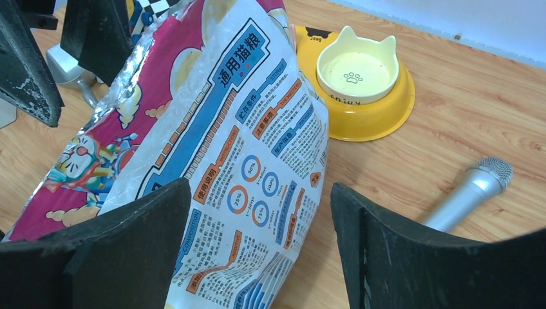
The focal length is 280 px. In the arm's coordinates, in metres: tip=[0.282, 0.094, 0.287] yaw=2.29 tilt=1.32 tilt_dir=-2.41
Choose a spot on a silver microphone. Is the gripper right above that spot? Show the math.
Silver microphone: at (488, 176)
Where the gripper would land: (276, 230)
Gap right in the picture: about 0.274 m
Gap up in the picture: about 0.078 m
Picture right, in the arm's axes = (cos(yaw), sin(yaw)) = (cos(2.29), sin(2.29)) = (-0.659, 0.752)
Picture up, in the arm's axes = (-sin(yaw), cos(yaw)) = (-0.752, -0.659)
Move = gap right * picture right + gap up * picture up = 0.274 * (-0.659, 0.752) + 0.078 * (-0.752, -0.659) = (-0.239, 0.155) m
Goal = tip + move = (0.282, 0.094) + (-0.239, 0.155) = (0.043, 0.249) m
Distance to move = sqrt((-0.239)^2 + 0.155^2) = 0.285 m
Lined up (within 0.02 m)? 0.285 >= 0.02, so no
